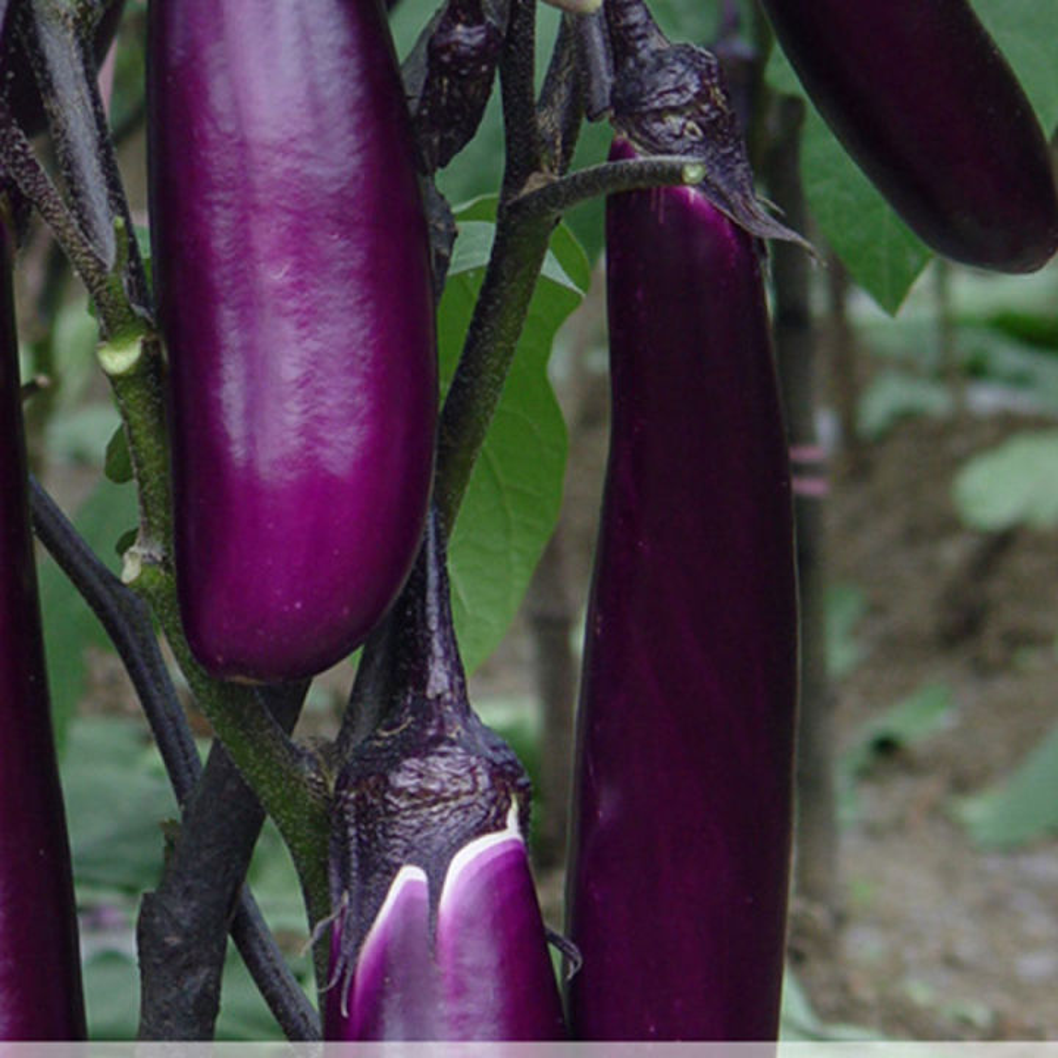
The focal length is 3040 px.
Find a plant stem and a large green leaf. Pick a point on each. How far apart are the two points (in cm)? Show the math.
Plant stem: at (180, 769), depth ≈ 78.8 cm
Large green leaf: at (509, 443), depth ≈ 94.6 cm
Gap in the image plane ≈ 12.2 cm
Depth gap = 94.6 - 78.8 = 15.8 cm
Distance = √(gap in the image plane² + depth gap²) = √(12.2² + 15.8²) = 20.0 cm
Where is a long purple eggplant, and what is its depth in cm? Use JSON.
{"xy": [685, 648], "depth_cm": 69.0}
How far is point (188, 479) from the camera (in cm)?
64.3
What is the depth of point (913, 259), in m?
0.98
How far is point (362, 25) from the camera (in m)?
0.64
